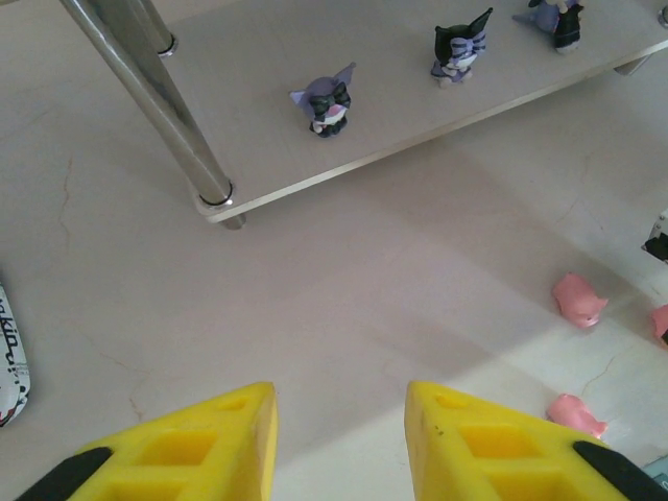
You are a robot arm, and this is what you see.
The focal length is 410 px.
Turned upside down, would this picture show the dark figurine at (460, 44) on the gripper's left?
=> yes
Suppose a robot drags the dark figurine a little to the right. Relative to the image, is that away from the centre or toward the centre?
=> away from the centre
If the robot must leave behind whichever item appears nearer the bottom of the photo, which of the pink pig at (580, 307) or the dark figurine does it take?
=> the dark figurine
